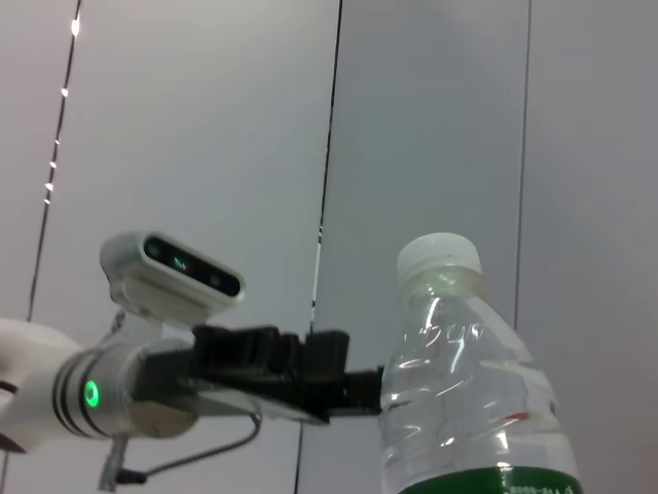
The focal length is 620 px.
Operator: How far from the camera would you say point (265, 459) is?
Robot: 0.940 m.
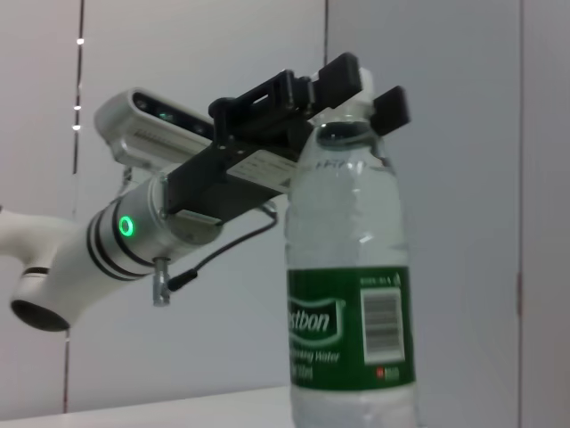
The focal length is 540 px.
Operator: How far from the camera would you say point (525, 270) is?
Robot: 0.589 m.
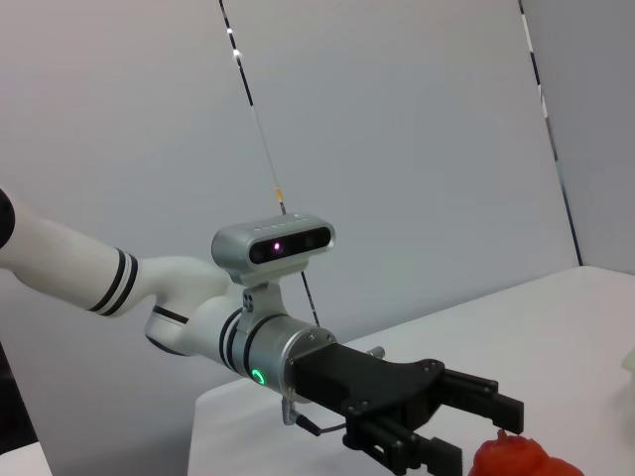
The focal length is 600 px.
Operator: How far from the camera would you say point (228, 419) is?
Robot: 0.694 m.
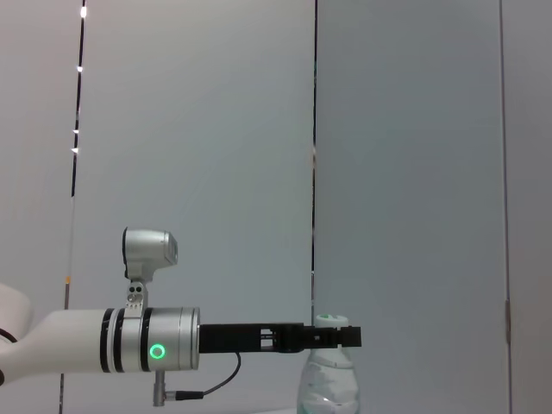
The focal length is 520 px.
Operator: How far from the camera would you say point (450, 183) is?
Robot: 0.662 m.
